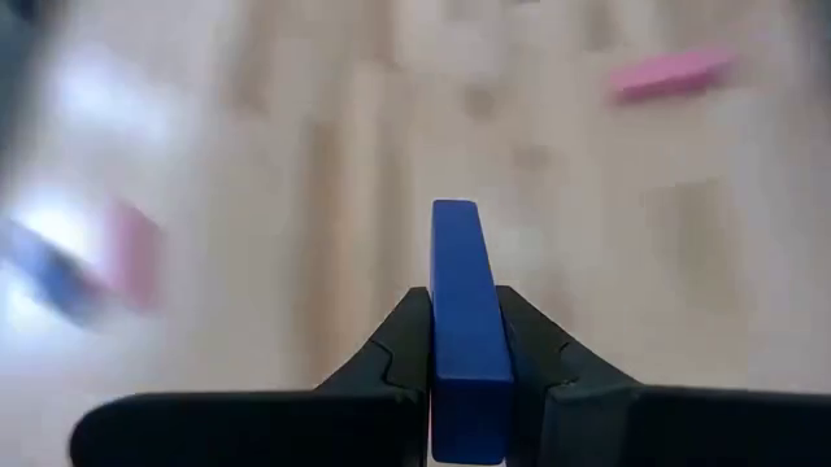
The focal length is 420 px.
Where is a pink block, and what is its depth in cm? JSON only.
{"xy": [677, 73], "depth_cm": 30.4}
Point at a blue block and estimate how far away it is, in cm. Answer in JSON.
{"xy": [471, 378], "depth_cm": 7.2}
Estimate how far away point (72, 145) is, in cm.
41.4
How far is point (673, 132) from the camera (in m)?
0.302
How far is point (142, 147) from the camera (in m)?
0.396
